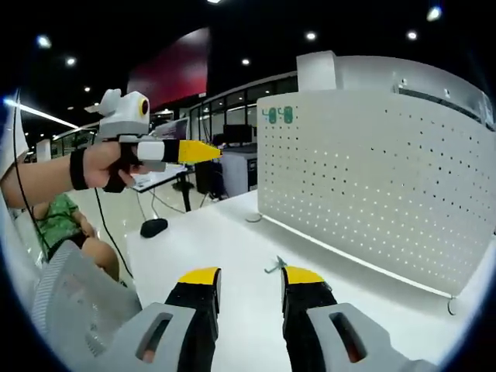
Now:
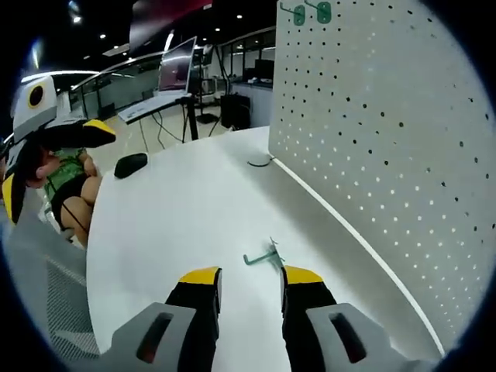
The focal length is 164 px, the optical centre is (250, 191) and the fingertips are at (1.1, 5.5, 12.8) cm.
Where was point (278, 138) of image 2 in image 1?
[264, 200]
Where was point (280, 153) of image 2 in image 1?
[267, 211]
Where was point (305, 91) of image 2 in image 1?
[280, 170]
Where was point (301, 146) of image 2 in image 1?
[282, 204]
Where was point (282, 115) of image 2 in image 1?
[265, 185]
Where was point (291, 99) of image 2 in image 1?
[270, 175]
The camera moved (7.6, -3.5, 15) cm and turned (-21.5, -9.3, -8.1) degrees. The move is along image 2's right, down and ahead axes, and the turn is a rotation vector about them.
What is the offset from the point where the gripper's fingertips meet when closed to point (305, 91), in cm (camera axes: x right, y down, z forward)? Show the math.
Match in image 1: (280, 170)
Lens distortion: too large to triangulate
Estimated depth ≈ 21.4 cm
Right of the camera ≈ 8.7 cm
Down from the camera ≈ -15.8 cm
Offset = (right, down, depth) - fingertips = (8.7, -15.8, 21.4) - (1.1, 5.5, 12.8) = (7.6, -21.3, 8.6) cm
Would closing now pinch that exact spot? no
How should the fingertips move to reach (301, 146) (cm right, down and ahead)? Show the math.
Match in image 1: (282, 204)
Lens distortion: too large to triangulate
Estimated depth ≈ 27.2 cm
Right of the camera ≈ 9.0 cm
Down from the camera ≈ -7.9 cm
Offset = (right, down, depth) - fingertips = (9.0, -7.9, 27.2) - (1.1, 5.5, 12.8) = (7.9, -13.4, 14.4) cm
Would closing now pinch that exact spot? no
